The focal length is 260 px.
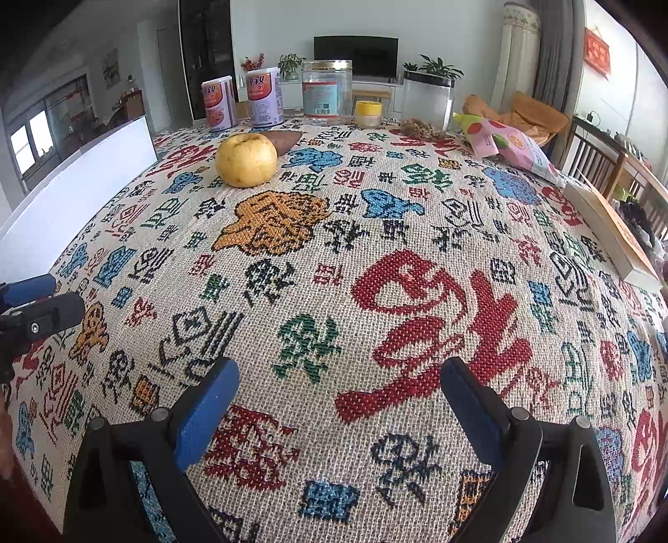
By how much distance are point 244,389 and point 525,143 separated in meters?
0.498

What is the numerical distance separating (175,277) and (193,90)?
3.676 m

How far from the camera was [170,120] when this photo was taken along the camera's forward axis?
2955mm

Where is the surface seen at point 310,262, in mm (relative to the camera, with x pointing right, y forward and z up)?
(-18, 174, 17)

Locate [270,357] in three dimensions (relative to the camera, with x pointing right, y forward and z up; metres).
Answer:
(-0.035, 0.129, -0.037)

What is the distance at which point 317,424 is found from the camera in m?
0.108

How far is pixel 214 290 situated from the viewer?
159 mm

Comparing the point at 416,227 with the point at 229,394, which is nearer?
the point at 229,394

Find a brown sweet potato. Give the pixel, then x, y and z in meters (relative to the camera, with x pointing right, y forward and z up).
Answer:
(286, 140), at (-0.065, 0.285, 0.186)

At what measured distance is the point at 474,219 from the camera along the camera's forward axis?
0.212 meters

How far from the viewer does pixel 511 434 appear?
0.056 meters

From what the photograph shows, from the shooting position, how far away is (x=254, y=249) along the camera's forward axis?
18.4 cm

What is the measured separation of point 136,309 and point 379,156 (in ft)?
1.025

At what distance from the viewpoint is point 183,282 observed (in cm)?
16.3

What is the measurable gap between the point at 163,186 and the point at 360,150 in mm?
274

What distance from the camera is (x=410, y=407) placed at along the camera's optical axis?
113 millimetres

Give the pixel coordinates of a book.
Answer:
(614,234)

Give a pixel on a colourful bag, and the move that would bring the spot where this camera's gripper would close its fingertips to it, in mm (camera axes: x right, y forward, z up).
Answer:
(509, 149), offset (264, 159, 250)

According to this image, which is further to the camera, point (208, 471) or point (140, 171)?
point (140, 171)

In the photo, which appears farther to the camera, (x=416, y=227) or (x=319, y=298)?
(x=416, y=227)
